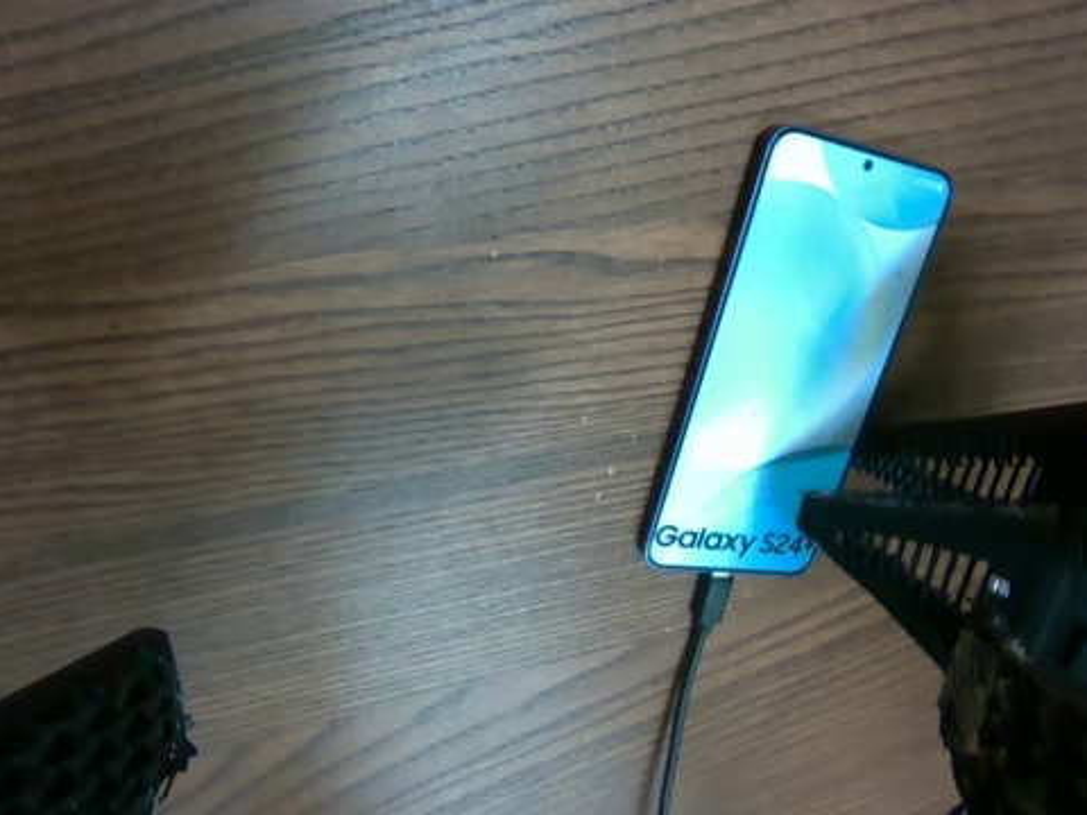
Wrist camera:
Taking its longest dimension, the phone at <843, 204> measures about sixteen centimetres.
